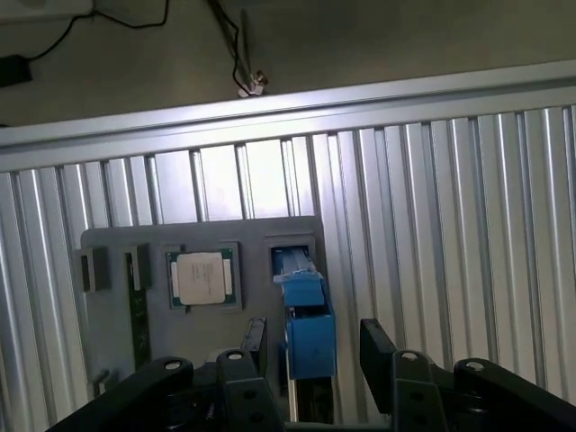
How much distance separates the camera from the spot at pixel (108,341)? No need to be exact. 12 inches
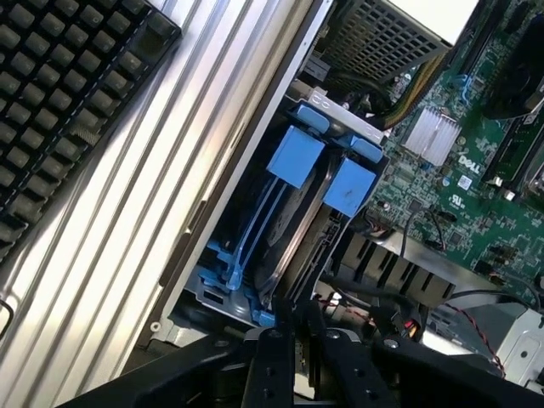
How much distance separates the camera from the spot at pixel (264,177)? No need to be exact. 8 inches
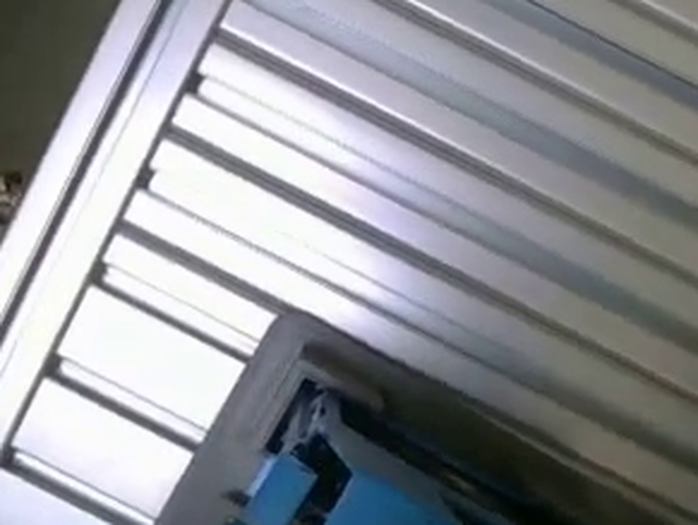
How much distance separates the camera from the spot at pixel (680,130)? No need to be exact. 14 inches
